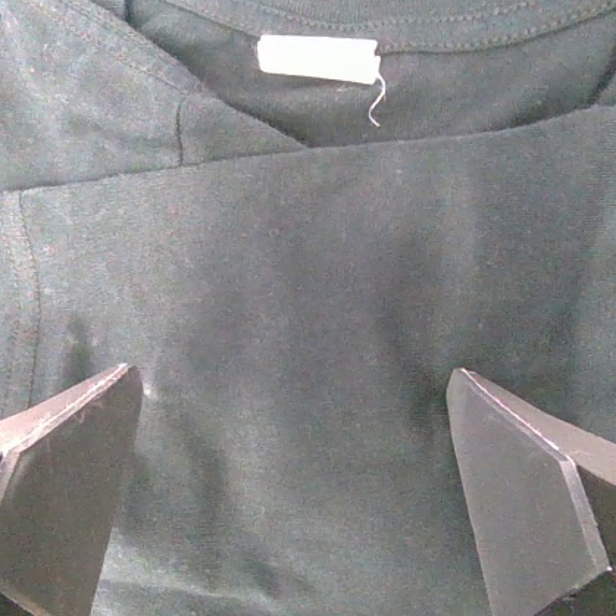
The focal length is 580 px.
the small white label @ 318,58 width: 10 mm
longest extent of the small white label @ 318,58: 34 mm
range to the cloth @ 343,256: 147 mm
